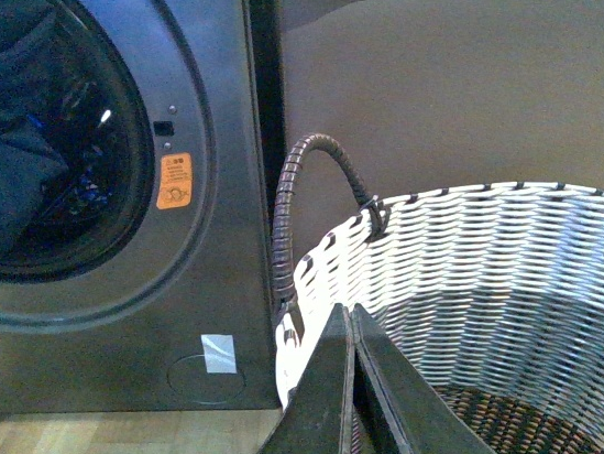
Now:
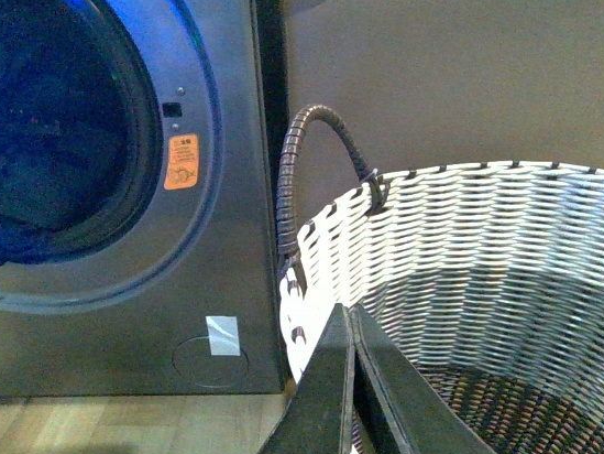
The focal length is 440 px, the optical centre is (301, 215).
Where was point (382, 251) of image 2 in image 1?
[382, 276]
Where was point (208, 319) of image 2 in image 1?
[203, 337]
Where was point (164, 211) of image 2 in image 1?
[157, 229]
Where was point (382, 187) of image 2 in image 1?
[382, 213]
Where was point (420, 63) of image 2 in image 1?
[422, 80]
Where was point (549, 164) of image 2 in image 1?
[555, 185]
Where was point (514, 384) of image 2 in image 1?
[516, 405]
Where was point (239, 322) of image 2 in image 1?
[235, 340]
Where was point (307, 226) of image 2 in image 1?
[304, 262]
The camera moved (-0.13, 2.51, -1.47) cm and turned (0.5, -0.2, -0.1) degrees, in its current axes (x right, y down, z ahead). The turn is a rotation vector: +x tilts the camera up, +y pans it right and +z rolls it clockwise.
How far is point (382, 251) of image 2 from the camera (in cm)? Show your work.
In image 1: (382, 276)
Lens distortion: small
Corrected for the turn = (382, 276) rotated by (-0.5, 0.2, 0.1) degrees = (384, 280)
Shift in y = 280 - 251 = 29 px
Pixels from centre = 280 - 215 = 65 px
Depth = (focal length * move down - pixels from centre * move ahead) / shift = (440 * 2.51 - 65 * (-1.47)) / 29 = (1104.4 - (-95.55)) / 29 = 1199.95 / 29 = 41.4 cm
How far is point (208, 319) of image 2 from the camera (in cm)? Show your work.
In image 1: (203, 337)
Lens distortion: small
Corrected for the turn = (203, 337) rotated by (-0.5, 0.2, 0.1) degrees = (204, 341)
Shift in y = 341 - 319 = 22 px
Pixels from centre = 341 - 215 = 126 px
Depth = (focal length * move down - pixels from centre * move ahead) / shift = (440 * 2.51 - 126 * (-1.47)) / 22 = (1104.4 - (-185.22)) / 22 = 1289.62 / 22 = 58.6 cm
